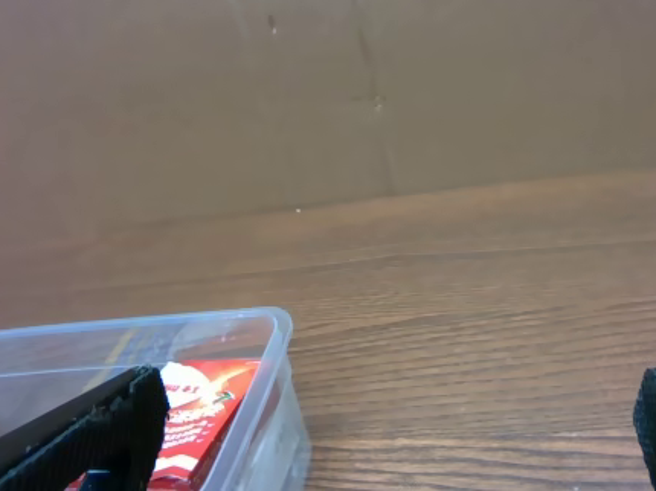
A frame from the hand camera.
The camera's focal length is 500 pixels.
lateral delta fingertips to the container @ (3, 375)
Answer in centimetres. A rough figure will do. 26 centimetres left, more or less.
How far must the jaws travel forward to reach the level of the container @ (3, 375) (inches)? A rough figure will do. 7 inches in the pointing direction.
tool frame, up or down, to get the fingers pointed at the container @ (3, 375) Move down.
